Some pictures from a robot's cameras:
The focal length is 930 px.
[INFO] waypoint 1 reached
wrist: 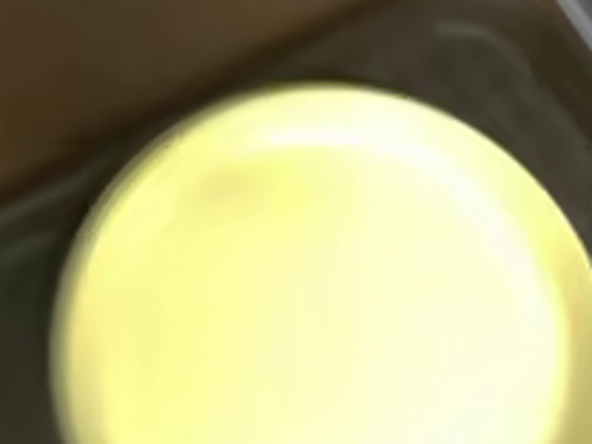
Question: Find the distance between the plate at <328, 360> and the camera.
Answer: 0.328 m.

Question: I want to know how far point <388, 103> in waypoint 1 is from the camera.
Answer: 0.337 m.

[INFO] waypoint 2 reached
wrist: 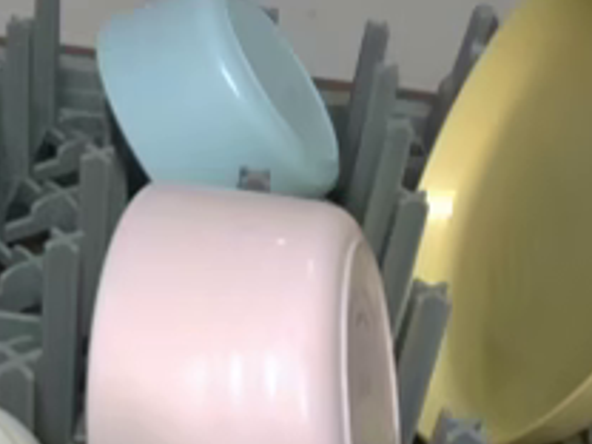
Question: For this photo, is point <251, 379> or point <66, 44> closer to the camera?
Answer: Point <251, 379>.

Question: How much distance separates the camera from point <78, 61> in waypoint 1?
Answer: 0.350 m.

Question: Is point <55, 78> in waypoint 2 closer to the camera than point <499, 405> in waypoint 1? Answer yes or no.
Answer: No.

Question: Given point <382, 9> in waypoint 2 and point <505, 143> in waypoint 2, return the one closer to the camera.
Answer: Point <505, 143> in waypoint 2.

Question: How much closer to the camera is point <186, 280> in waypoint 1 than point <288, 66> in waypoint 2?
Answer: 0.063 m.

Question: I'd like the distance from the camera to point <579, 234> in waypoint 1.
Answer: 0.355 m.

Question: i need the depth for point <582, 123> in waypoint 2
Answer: 0.329 m.

